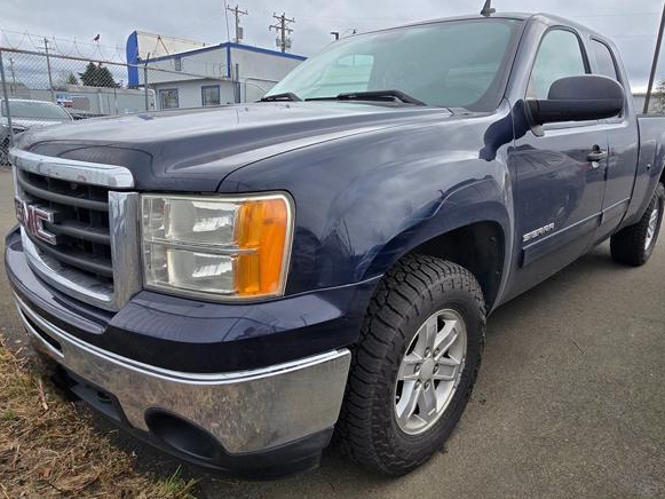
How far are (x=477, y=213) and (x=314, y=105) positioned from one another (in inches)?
36.1

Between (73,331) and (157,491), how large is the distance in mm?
639

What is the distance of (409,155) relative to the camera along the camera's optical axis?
5.52 ft

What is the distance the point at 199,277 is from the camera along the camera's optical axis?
1351 millimetres

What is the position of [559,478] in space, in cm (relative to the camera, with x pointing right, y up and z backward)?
(85, -86, -189)

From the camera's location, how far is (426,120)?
6.27 ft

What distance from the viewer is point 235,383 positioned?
1.30m

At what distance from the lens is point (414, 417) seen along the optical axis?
1891mm

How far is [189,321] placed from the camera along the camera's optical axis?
1.30 metres

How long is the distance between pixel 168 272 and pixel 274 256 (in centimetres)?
29

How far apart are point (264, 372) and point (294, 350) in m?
0.09

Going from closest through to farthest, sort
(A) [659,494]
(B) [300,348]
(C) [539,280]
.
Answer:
(B) [300,348] → (A) [659,494] → (C) [539,280]

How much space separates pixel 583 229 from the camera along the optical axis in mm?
2970

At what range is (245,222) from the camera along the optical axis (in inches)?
51.9

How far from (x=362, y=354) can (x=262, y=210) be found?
0.55 m

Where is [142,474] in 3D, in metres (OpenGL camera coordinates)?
(-0.70, -0.82, -1.88)

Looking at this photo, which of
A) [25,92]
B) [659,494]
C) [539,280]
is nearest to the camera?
[659,494]

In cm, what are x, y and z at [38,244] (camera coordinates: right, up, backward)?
(-108, 2, -189)

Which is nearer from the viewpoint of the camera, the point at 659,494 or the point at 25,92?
the point at 659,494

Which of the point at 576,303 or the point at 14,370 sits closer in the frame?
the point at 14,370

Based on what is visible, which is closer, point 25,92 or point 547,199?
point 547,199

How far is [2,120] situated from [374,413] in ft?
37.5

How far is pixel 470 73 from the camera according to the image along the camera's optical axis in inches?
95.1
